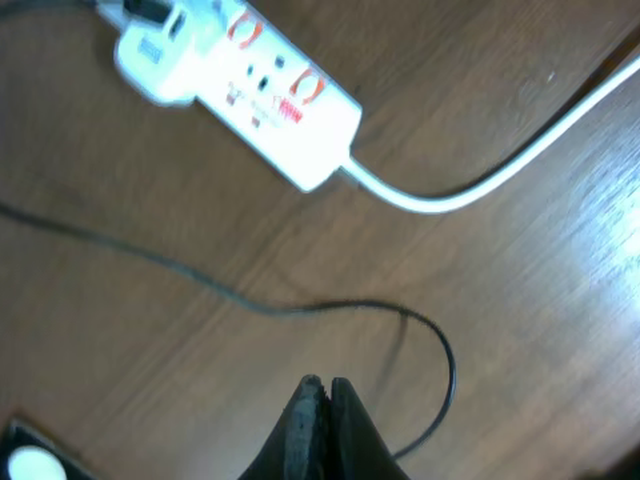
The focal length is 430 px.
the spot at pixel 248,376 to the spot at pixel 312,123 depth separation (cm): 7.3
the spot at pixel 67,27 depth value (cm): 32.2
d(the spot at pixel 96,56, the spot at pixel 420,170) (cm): 25.5
depth of the spot at pixel 420,170 (cm): 31.0
real distance the spot at pixel 312,123 to the spot at pixel 404,438 (cm): 26.1
real distance the spot at pixel 67,27 to the spot at pixel 248,376 (cm): 30.3
